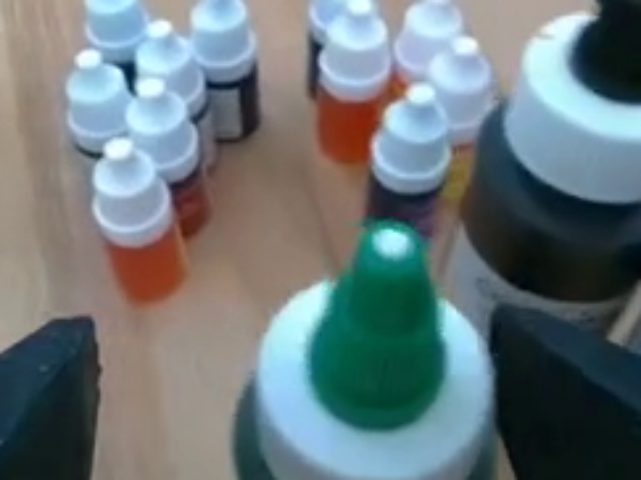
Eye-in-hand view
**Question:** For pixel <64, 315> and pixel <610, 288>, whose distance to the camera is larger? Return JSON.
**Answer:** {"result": "pixel <64, 315>"}

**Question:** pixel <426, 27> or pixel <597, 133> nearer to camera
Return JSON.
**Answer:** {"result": "pixel <597, 133>"}

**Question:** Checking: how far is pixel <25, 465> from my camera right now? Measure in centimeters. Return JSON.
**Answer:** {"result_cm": 7.5}

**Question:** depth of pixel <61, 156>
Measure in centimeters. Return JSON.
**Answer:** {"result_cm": 23.9}

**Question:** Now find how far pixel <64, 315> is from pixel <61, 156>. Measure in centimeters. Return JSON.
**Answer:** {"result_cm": 5.3}

